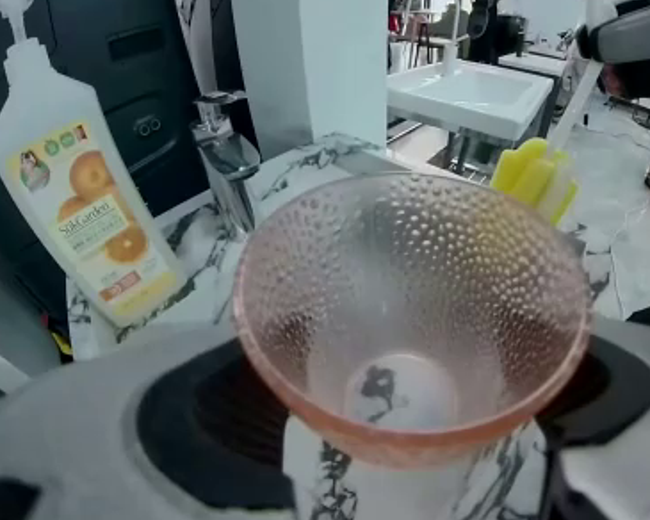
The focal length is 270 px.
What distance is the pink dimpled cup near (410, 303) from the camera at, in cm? 11.0 centimetres
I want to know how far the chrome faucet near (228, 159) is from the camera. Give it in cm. 20.7 centimetres
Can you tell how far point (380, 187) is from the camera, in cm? 9.3 centimetres
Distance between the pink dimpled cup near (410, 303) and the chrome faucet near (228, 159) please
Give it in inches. 7.0 inches
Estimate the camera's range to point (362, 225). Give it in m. 0.099 metres
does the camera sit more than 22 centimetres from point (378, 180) no
